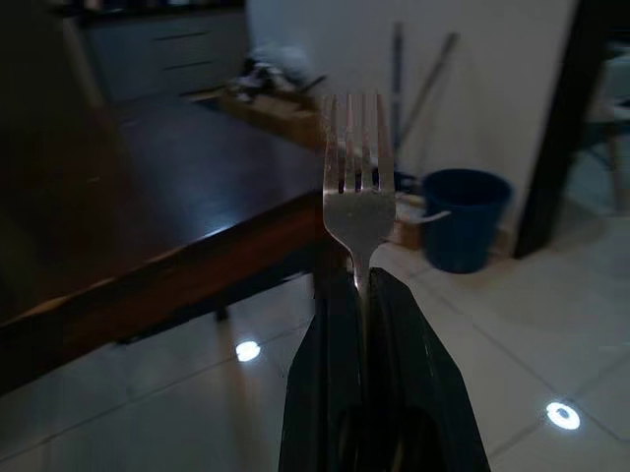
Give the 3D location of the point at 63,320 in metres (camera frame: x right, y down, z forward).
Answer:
(-0.204, 0.072, 0.317)

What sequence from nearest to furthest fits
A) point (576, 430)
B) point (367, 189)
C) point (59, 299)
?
point (367, 189)
point (59, 299)
point (576, 430)

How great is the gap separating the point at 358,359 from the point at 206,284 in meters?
0.334

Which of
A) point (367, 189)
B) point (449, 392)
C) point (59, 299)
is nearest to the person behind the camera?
point (449, 392)

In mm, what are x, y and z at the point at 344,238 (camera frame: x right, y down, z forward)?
(8, 2, 118)

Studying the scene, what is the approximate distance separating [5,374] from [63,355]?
0.126 feet

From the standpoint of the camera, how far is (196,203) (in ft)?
1.393

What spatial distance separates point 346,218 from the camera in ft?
0.396

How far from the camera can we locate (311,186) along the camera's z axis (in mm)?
425

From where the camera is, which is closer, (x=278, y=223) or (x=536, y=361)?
(x=278, y=223)

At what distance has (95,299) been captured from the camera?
32.4cm

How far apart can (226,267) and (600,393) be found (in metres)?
0.932

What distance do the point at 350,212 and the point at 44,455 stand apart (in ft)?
3.694

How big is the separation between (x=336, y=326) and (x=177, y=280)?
314 mm

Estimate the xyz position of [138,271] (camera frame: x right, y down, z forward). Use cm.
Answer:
(-15.3, 3.5, 33.8)

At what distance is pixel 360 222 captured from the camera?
120 millimetres

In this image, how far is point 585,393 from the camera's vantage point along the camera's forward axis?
0.891m

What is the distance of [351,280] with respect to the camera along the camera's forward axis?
0.100 metres

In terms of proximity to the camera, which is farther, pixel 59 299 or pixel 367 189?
pixel 59 299

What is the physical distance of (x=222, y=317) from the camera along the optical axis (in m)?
1.199

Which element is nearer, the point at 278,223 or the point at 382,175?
the point at 382,175

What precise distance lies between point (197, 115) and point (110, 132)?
0.190 m

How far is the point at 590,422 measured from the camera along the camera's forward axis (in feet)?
2.776
